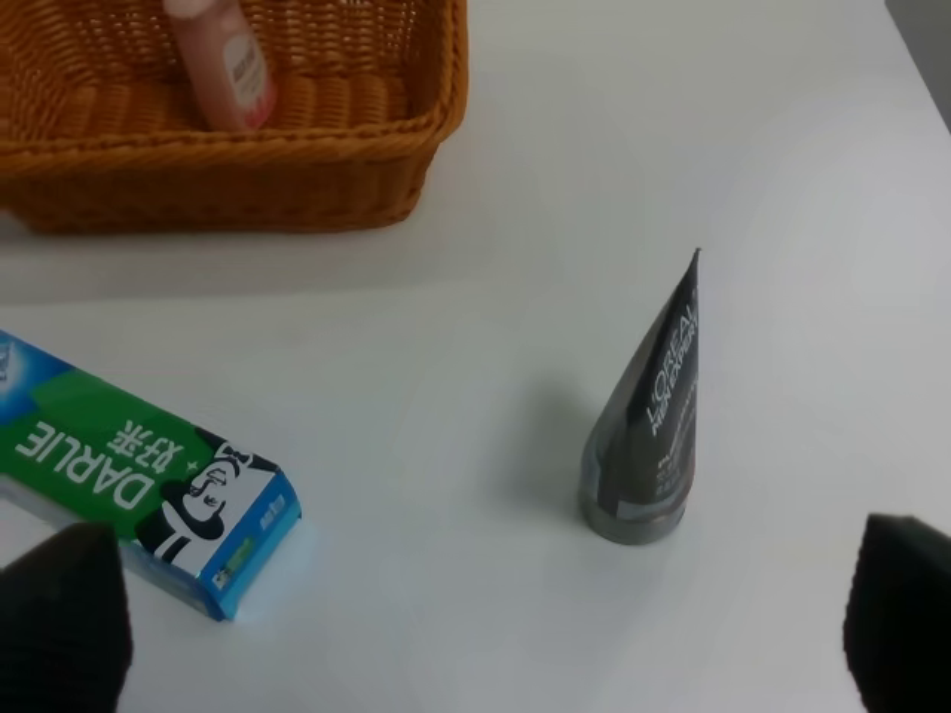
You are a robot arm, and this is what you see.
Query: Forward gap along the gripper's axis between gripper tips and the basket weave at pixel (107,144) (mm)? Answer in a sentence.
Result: In the pointing direction, the distance still to close between the jaws and the basket weave at pixel (107,144) is 339 millimeters.
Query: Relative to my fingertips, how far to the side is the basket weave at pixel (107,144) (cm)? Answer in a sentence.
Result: The left/right displacement of the basket weave at pixel (107,144) relative to the tool tip is 17.7 centimeters left.
